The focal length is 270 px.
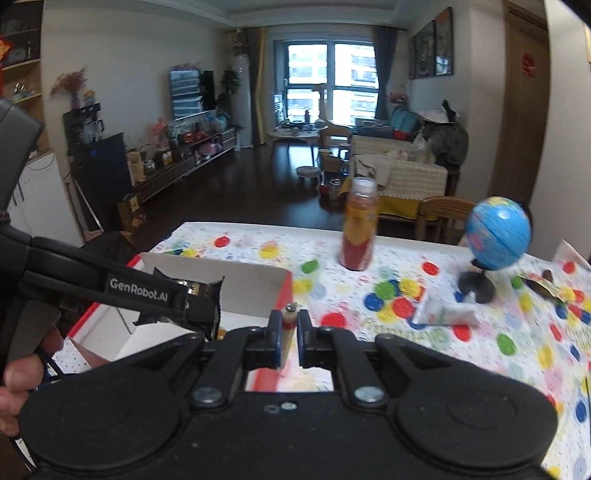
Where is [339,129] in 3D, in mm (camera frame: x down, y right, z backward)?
(-2023, 817, -4213)

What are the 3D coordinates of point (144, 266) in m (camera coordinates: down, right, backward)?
(0.026, -0.266, -0.454)

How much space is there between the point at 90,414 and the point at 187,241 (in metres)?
0.677

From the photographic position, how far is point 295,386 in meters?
0.353

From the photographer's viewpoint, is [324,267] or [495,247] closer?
[495,247]

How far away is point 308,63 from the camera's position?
4.107m

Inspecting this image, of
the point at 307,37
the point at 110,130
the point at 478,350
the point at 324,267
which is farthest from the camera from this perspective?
the point at 307,37

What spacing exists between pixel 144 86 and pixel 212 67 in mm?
1649

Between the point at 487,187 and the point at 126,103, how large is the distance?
11.594 feet

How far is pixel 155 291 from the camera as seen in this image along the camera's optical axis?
0.379 ft

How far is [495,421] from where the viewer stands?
3.8 centimetres

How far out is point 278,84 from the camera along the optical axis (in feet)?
14.324

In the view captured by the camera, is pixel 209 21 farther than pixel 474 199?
Yes

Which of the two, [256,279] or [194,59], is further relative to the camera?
[194,59]

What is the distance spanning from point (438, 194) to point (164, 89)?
10.678 feet

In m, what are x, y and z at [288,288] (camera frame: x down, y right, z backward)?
(0.051, -0.002, -0.383)

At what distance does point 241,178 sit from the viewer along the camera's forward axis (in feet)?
10.811

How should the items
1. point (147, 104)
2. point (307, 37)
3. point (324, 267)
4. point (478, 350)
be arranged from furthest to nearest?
point (307, 37)
point (147, 104)
point (324, 267)
point (478, 350)

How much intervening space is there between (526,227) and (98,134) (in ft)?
9.198

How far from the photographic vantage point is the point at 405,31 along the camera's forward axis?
3.155m

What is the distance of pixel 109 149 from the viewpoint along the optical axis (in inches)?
72.86

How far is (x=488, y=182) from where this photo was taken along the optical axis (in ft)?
5.830

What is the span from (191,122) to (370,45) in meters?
3.278
